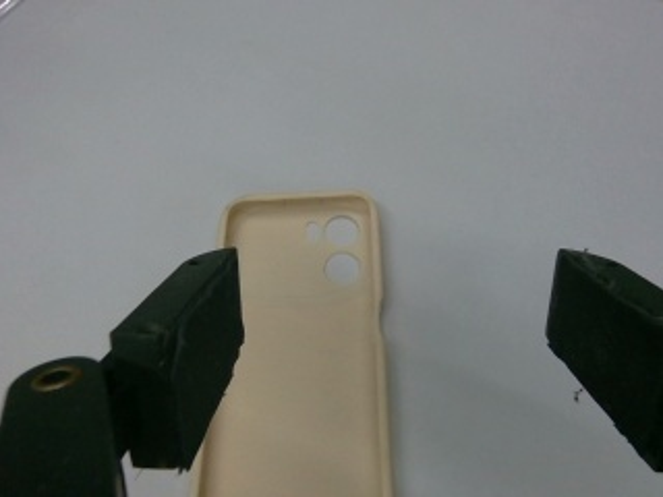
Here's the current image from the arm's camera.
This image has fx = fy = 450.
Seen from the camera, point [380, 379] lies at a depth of 7.8 inches.
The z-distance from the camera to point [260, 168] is 10.2 inches.
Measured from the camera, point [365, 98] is 10.8 inches away.
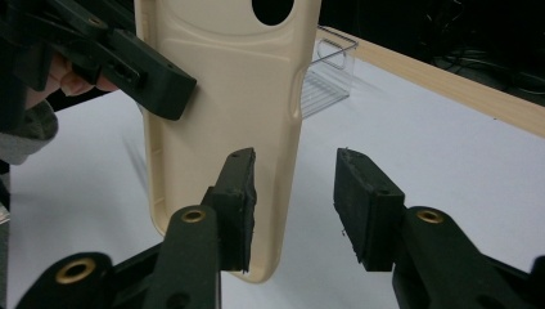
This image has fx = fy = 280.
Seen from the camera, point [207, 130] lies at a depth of 5.3 inches.
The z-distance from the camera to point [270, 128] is 4.6 inches.
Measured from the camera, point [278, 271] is 8.8 inches away.
